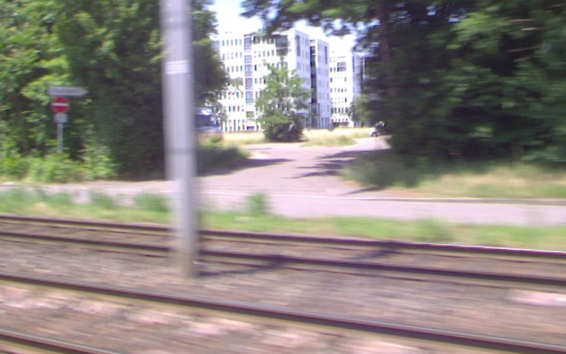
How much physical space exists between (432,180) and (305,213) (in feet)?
17.4

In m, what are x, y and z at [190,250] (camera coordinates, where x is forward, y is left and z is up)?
(7.38, 0.99, -0.75)

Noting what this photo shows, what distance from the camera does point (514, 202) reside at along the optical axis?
50.5ft

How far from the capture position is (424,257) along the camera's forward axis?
28.0 ft

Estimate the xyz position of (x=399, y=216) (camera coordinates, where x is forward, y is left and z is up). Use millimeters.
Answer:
(12818, -2180, -708)

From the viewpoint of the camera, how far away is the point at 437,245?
8578mm

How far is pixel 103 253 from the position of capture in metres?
9.61

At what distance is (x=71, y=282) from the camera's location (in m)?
7.74

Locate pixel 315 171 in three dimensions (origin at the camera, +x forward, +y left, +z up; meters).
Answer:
(25.22, -1.20, 0.21)

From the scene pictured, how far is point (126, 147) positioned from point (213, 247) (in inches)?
639

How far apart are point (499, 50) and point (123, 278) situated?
14.4 m

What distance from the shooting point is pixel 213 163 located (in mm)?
28527

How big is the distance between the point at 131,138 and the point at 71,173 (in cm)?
242

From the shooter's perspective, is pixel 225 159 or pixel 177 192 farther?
pixel 225 159

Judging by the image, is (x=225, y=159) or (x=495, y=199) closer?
(x=495, y=199)

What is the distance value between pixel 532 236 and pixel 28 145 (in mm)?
22704

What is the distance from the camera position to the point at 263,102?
56.9m

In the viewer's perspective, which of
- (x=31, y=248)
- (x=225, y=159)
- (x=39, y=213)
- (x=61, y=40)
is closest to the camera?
(x=31, y=248)

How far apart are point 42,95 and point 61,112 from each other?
1.01 metres

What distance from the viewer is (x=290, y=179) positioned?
23.0 metres

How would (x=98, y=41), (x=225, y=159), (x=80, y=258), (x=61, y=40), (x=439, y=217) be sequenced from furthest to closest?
(x=225, y=159), (x=61, y=40), (x=98, y=41), (x=439, y=217), (x=80, y=258)

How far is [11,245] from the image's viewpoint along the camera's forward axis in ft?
34.3

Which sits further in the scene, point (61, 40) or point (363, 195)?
point (61, 40)
